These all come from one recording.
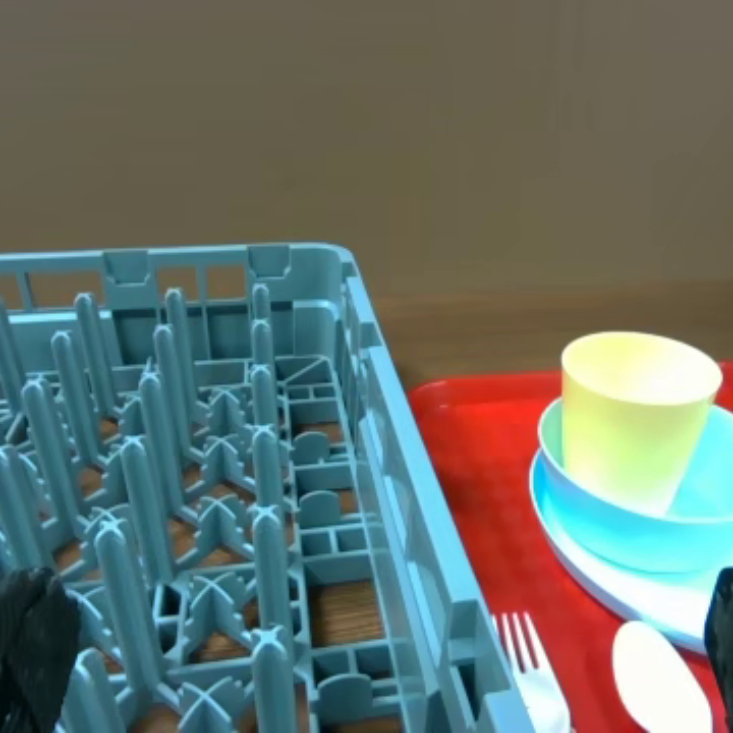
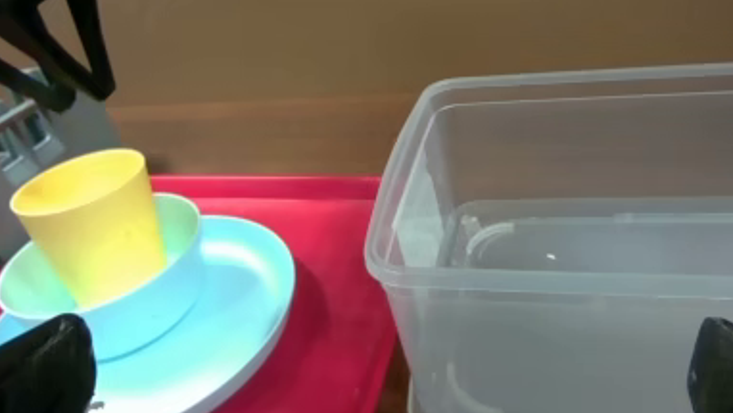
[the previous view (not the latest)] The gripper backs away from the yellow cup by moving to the left.
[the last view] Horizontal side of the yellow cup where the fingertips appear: right
